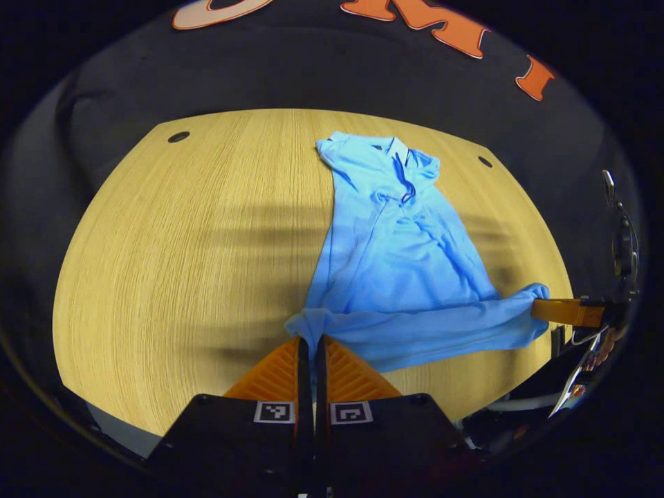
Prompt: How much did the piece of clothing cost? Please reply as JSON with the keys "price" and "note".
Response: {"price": null, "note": "The photo doesn't show what the clothing cost, so I can't tell."}

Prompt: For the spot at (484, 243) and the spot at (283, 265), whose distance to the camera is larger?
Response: The spot at (484, 243)

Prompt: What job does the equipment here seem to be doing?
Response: It seems to be handling a piece of clothing laid out on the table, perhaps to fold it.

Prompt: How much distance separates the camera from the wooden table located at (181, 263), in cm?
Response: Approx. 22.5 centimetres

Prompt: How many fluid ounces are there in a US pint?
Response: There are 16 US fluid ounces in a US pint.

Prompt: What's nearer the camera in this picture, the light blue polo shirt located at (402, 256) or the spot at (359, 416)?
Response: The spot at (359, 416)

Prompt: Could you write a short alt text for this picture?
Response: A fisheye view of robotic grippers holding the edge of a blue garment on a wood-grain tabletop.

